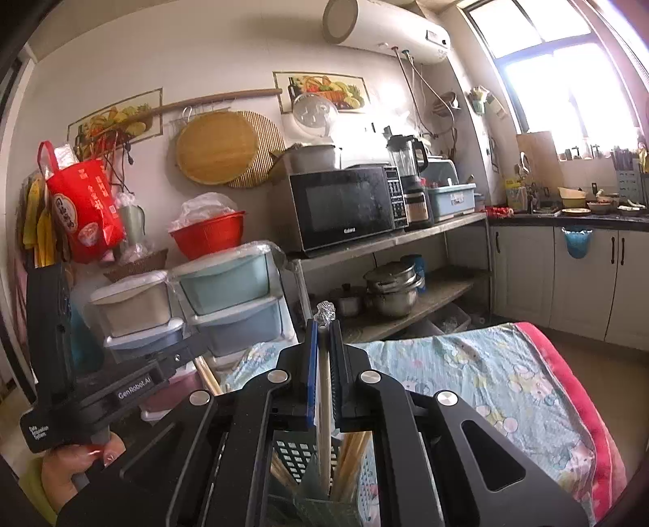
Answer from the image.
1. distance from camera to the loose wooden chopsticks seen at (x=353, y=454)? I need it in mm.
184 millimetres
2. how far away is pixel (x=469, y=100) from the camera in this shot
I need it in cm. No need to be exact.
126 centimetres
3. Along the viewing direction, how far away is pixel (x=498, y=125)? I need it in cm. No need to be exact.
130 centimetres
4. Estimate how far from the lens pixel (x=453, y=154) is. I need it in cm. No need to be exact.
147 centimetres
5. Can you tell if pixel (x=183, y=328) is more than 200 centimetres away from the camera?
No
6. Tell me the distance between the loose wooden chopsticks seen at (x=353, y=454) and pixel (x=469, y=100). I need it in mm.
2023 millimetres
